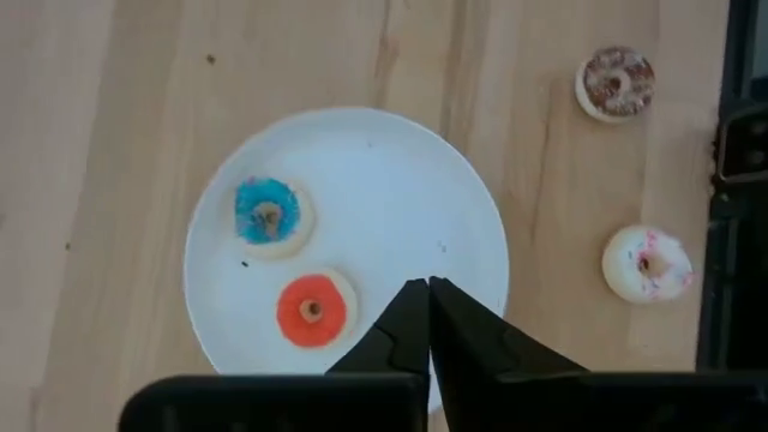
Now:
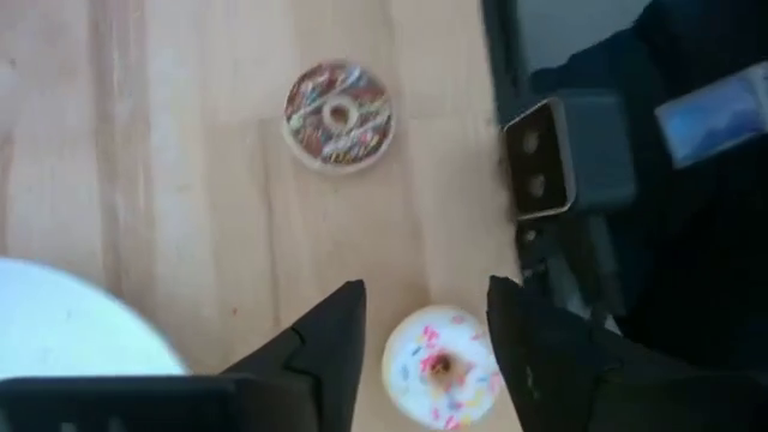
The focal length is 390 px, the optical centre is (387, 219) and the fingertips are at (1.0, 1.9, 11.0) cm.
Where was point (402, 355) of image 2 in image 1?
[629, 245]
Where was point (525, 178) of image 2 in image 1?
[742, 152]
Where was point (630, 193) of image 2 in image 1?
out of view
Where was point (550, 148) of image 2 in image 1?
out of view
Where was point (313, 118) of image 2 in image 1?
[604, 80]
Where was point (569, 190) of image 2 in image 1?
out of view
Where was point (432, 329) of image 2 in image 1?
[652, 234]
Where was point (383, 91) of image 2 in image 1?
[652, 74]
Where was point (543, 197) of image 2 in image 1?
[757, 166]
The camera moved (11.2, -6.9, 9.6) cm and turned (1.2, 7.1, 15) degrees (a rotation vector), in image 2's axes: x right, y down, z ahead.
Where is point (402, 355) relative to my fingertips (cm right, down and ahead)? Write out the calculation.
In image 1: (629, 245)
Lens distortion: small
With the camera's turn undone = (629, 245) rotated by (-1.2, -7.1, -15) degrees = (567, 198)
Shift in x = 567 - 402 = 165 px
Pixels from centre = 567 - 387 = 180 px
Depth = (focal length * move right - pixels from centre * move ahead) / shift = (390 * 11.2 - 180 * 9.6) / 165 = (4368 - 1728) / 165 = 2640 / 165 = 16.0 cm
Right of the camera = (x - centre x) * depth / focal length = (402 - 387) * 16.0 / 390 = 0.6 cm
Down from the camera = (y - centre y) * depth / focal length = (355 - 219) * 16.0 / 390 = 5.6 cm
Offset = (right, down, depth) - fingertips = (0.6, 5.6, 16.0) - (1.0, 1.9, 11.0) = (-0.4, 3.7, 5.0) cm
Between the fingers? no
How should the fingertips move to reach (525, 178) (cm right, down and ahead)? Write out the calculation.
In image 1: (742, 152)
Lens distortion: small
With the camera's turn undone = (742, 152) rotated by (-1.2, -7.1, -15) degrees = (637, 91)
Shift in x = 637 - 525 = 112 px
Pixels from centre = 637 - 387 = 250 px
Depth = (focal length * move right - pixels from centre * move ahead) / shift = (390 * 11.2 - 250 * 9.6) / 112 = (4368 - 2400) / 112 = 1968 / 112 = 17.6 cm
Right of the camera = (x - centre x) * depth / focal length = (525 - 387) * 17.6 / 390 = 6.2 cm
Down from the camera = (y - centre y) * depth / focal length = (178 - 219) * 17.6 / 390 = -1.9 cm
Offset = (right, down, depth) - fingertips = (6.2, -1.9, 17.6) - (1.0, 1.9, 11.0) = (5.2, -3.8, 6.6) cm
Between the fingers? no
